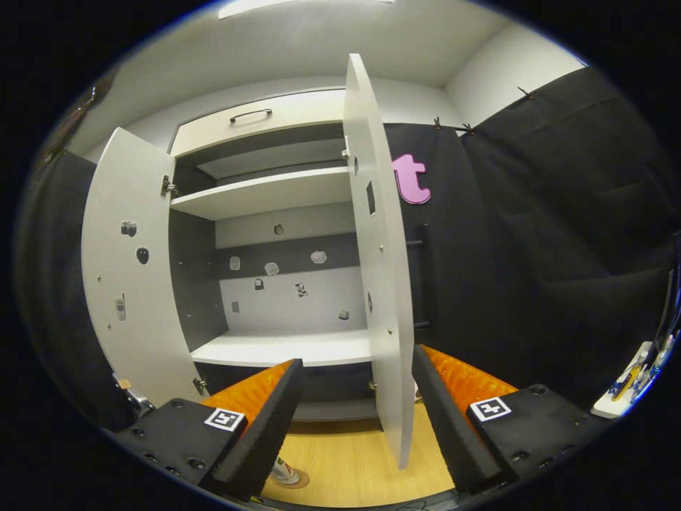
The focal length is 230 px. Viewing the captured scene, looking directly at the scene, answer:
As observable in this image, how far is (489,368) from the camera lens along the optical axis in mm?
940

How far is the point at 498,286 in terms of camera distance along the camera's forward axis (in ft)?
3.19

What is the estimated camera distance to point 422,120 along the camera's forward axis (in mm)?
1113

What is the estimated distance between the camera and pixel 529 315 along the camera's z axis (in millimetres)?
778

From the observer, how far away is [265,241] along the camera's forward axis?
0.80 m

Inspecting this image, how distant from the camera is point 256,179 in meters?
0.48

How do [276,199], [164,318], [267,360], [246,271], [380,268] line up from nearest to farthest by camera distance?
1. [380,268]
2. [164,318]
3. [267,360]
4. [276,199]
5. [246,271]

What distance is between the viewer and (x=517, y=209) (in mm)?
833

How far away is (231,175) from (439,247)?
97.2cm

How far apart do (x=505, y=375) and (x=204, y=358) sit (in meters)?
1.39

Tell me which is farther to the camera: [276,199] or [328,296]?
[328,296]

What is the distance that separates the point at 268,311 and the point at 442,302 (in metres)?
0.79

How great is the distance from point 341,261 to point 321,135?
0.48m

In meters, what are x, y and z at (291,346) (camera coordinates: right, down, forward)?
(-0.144, 0.300, 0.606)

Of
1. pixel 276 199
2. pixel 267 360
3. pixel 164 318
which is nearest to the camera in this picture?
pixel 164 318

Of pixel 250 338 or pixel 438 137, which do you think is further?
pixel 438 137

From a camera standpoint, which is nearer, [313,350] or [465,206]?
[313,350]

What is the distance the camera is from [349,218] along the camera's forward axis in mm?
806

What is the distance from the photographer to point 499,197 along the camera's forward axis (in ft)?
3.04

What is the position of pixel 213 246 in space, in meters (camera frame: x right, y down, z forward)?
(-0.470, -0.038, 0.751)

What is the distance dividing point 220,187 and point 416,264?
872 mm

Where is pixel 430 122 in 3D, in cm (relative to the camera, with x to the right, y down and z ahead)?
(54.6, -94.4, 111.2)

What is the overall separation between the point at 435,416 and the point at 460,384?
0.90 inches
